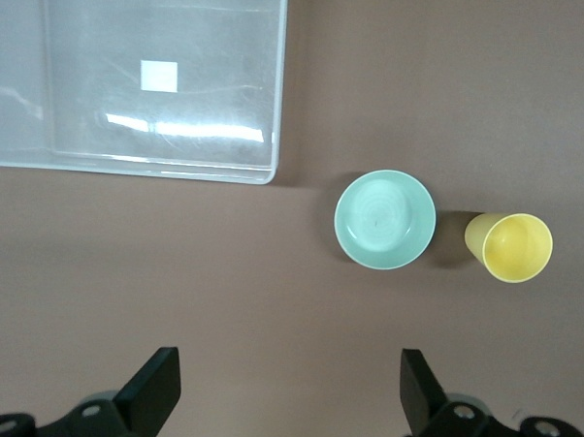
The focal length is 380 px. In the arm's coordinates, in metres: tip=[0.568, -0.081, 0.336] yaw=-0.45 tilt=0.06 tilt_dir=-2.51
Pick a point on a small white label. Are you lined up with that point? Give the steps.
Small white label: at (158, 75)
Spot straight below the gripper: (312, 241)
Gap right in the picture ~ -0.187 m
Gap up in the picture ~ 0.213 m
Picture right, in the arm's axes = (cos(yaw), sin(yaw)) = (cos(-0.45), sin(-0.45)) = (0.900, -0.435)
Picture up, in the arm's axes = (-sin(yaw), cos(yaw)) = (0.435, 0.900)
Move = gap right * picture right + gap up * picture up = -0.187 * (0.900, -0.435) + 0.213 * (0.435, 0.900) = (-0.076, 0.273) m
Target = tip + move = (0.568, -0.081) + (-0.076, 0.273) = (0.492, 0.192) m
Length of the move = sqrt((-0.076)**2 + 0.273**2) = 0.283 m
Lined up (within 0.02 m)? 0.283 >= 0.02, so no
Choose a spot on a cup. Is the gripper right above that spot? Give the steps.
Cup: at (511, 243)
Spot straight below the gripper: (312, 241)
Gap right in the picture ~ 0.247 m
Gap up in the picture ~ -0.002 m
Picture right, in the arm's axes = (cos(yaw), sin(yaw)) = (cos(-0.45), sin(-0.45)) = (0.900, -0.435)
Picture up, in the arm's axes = (-sin(yaw), cos(yaw)) = (0.435, 0.900)
Move = gap right * picture right + gap up * picture up = 0.247 * (0.900, -0.435) + (-0.002) * (0.435, 0.900) = (0.221, -0.109) m
Target = tip + move = (0.568, -0.081) + (0.221, -0.109) = (0.789, -0.190) m
Length of the move = sqrt(0.221**2 + (-0.109)**2) = 0.246 m
Lined up (within 0.02 m)? 0.246 >= 0.02, so no
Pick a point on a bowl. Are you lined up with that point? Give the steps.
Bowl: at (384, 215)
Spot straight below the gripper: (312, 241)
Gap right in the picture ~ 0.094 m
Gap up in the picture ~ 0.032 m
Picture right, in the arm's axes = (cos(yaw), sin(yaw)) = (cos(-0.45), sin(-0.45)) = (0.900, -0.435)
Picture up, in the arm's axes = (-sin(yaw), cos(yaw)) = (0.435, 0.900)
Move = gap right * picture right + gap up * picture up = 0.094 * (0.900, -0.435) + 0.032 * (0.435, 0.900) = (0.099, -0.012) m
Target = tip + move = (0.568, -0.081) + (0.099, -0.012) = (0.667, -0.093) m
Length of the move = sqrt(0.099**2 + (-0.012)**2) = 0.100 m
Lined up (within 0.02 m)? 0.100 >= 0.02, so no
